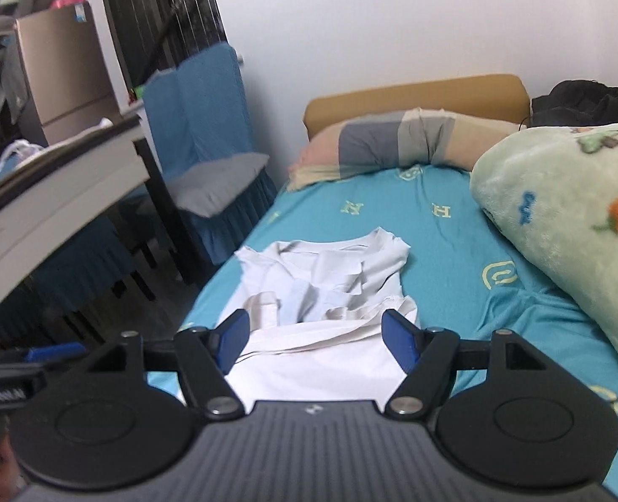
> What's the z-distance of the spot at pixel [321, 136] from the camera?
875 millimeters.
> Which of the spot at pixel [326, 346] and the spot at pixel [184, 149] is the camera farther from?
The spot at pixel [184, 149].
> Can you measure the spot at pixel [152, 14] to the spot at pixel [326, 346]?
1915 millimeters.
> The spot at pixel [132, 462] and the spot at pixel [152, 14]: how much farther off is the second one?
1188 millimeters.
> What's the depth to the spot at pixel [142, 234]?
1448 millimeters.
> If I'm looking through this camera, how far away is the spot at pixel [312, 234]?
633 millimeters.
